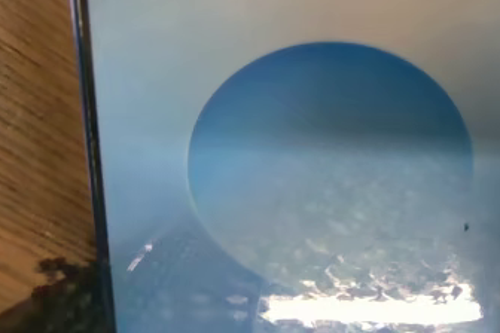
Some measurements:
| gap fingertips the phone seen at x=357, y=18 | 58mm. |
